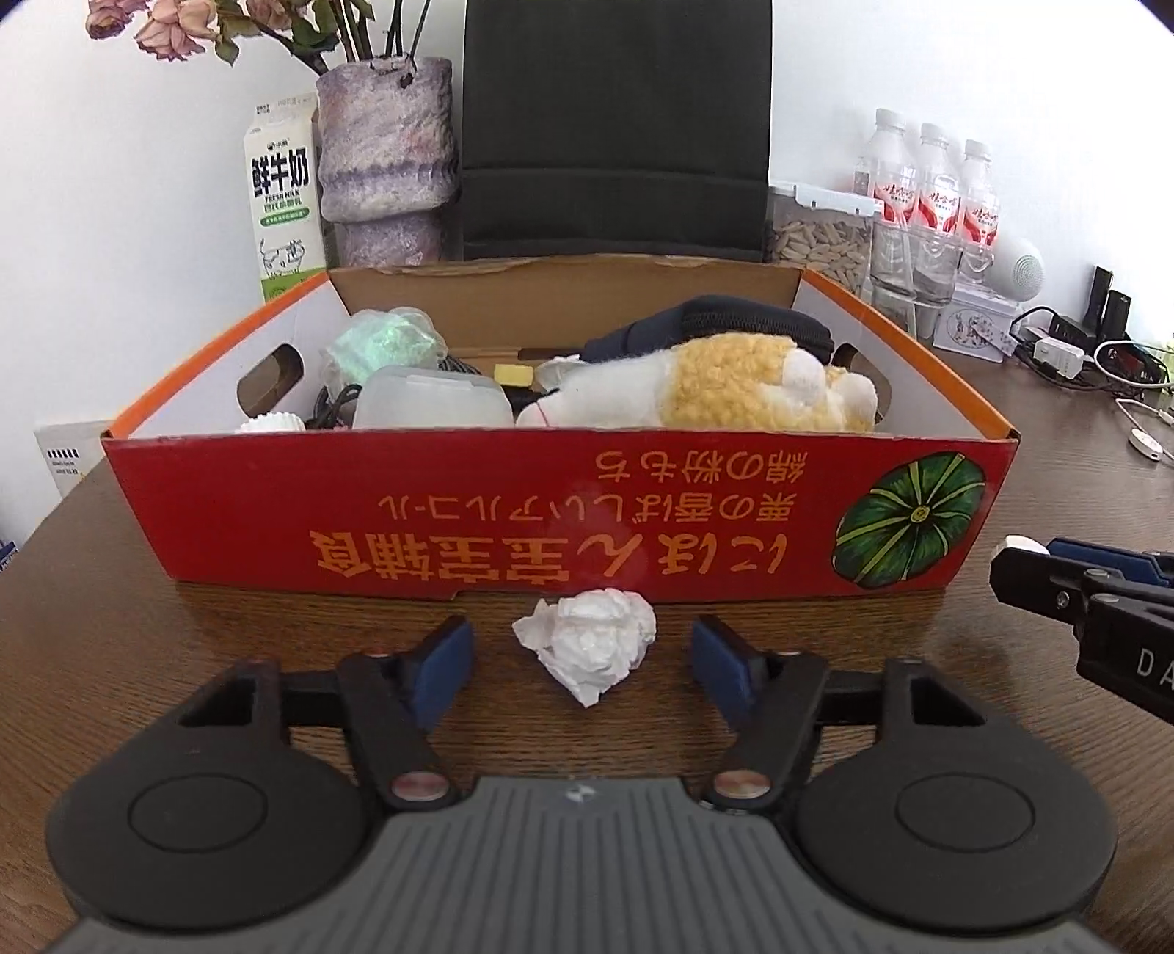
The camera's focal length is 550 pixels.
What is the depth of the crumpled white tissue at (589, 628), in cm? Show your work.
Real size ≈ 2.8 cm
Opposite edges: (560, 598), (631, 671)
Size in pixels = √((631 - 560)² + (671 - 598)²) = 102 px
Depth = focal length × real size / size in pixels = 550 × 2.8 / 102 = 15.1 cm
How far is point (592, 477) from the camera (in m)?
0.143
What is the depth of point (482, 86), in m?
0.342
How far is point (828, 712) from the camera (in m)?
0.086
